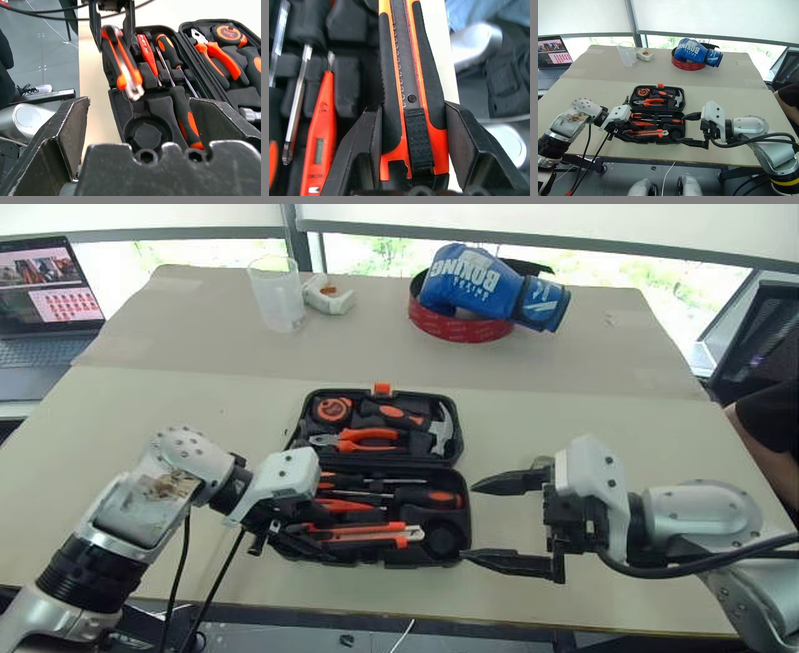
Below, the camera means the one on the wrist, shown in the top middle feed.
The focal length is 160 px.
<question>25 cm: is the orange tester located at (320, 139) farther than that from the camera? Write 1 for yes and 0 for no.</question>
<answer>0</answer>
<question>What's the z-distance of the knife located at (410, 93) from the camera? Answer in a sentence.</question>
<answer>It's 9.7 cm away.</answer>
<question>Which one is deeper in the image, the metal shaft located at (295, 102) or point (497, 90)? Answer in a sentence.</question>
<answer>The more distant is point (497, 90).</answer>
